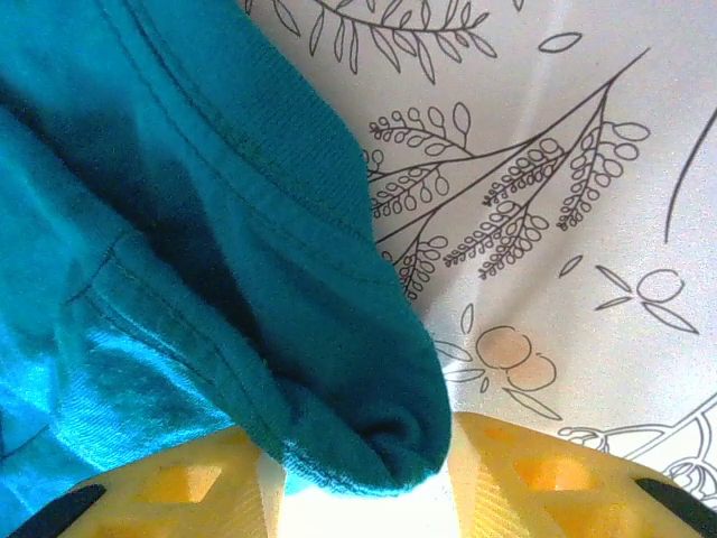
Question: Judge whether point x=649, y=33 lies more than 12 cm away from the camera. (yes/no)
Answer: No

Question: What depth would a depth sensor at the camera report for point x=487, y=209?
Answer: Roughly 7.7 cm

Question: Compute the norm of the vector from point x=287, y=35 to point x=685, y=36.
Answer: Roughly 6.0 cm

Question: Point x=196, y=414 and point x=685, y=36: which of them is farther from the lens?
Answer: Point x=196, y=414

